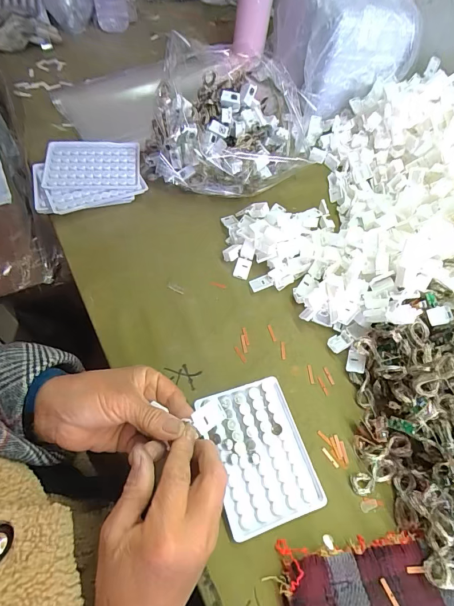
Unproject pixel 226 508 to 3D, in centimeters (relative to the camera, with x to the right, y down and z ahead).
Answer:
(0.0, 18.9, 31.8)

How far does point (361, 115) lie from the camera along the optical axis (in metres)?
0.575

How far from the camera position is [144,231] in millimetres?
474

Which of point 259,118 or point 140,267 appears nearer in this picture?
point 140,267

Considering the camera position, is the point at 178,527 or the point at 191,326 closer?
the point at 178,527

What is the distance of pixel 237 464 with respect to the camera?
335 mm

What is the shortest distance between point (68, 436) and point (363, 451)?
0.917ft

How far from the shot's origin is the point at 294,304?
0.442 metres

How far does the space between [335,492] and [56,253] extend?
480 millimetres

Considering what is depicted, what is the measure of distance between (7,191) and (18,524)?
0.476 m

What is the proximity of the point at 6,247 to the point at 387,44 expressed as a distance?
653 millimetres

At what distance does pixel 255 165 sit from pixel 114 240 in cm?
21.7

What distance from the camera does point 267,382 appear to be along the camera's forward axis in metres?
0.376

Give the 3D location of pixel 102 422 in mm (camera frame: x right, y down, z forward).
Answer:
(-100, 96, 277)

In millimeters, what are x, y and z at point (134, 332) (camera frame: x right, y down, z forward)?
(-105, 34, 394)

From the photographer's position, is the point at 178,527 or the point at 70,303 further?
the point at 70,303

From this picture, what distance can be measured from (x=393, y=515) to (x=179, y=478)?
22.5cm

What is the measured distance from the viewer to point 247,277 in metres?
0.451

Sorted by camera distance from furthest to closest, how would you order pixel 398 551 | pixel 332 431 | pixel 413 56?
pixel 413 56 → pixel 332 431 → pixel 398 551

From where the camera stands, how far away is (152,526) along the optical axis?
0.716 feet

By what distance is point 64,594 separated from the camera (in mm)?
221

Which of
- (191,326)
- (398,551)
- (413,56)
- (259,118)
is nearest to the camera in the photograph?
(398,551)

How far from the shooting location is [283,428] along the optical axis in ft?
1.170
